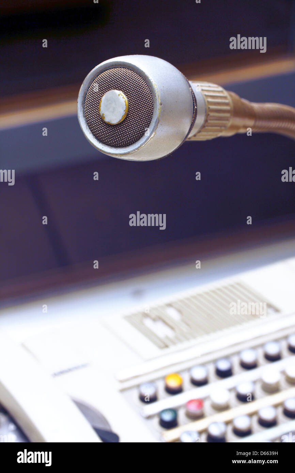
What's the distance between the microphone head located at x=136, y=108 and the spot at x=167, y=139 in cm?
1.6

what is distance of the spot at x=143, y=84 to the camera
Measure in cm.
26.7

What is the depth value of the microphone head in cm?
27.1

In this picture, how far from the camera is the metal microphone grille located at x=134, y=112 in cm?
27.3

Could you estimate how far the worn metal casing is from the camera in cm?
26.4

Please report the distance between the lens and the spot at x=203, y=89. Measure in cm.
30.3

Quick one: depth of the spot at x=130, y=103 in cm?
27.3

